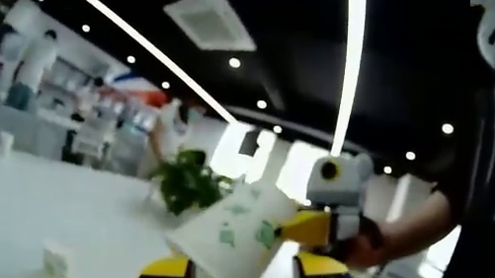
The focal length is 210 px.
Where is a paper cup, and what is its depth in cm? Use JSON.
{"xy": [229, 241], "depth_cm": 12.5}
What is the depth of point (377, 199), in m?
4.38
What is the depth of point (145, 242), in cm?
57.1
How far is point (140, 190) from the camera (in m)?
1.09
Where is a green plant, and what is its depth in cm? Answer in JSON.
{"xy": [190, 183], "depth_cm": 76.2}
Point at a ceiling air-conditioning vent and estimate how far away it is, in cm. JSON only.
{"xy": [205, 18], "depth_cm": 193.5}
